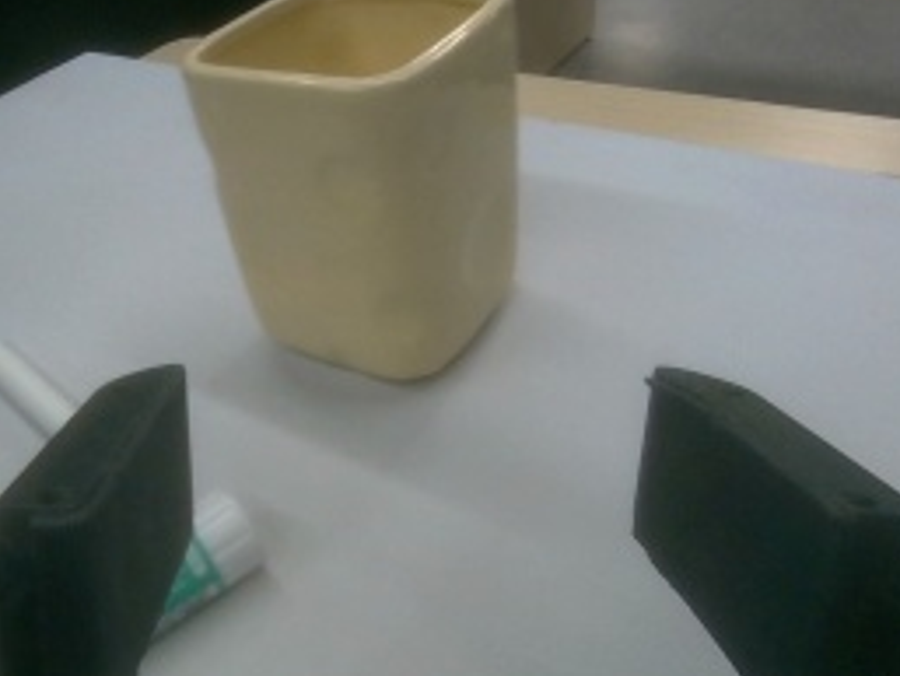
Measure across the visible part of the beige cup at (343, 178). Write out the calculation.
True size ≈ 9.6 cm
Edge pixels: (218, 178), (513, 178)
Apparent size = 513 − 218 = 295 px
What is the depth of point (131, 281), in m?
0.348
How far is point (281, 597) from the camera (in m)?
0.215
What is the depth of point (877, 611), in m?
0.067
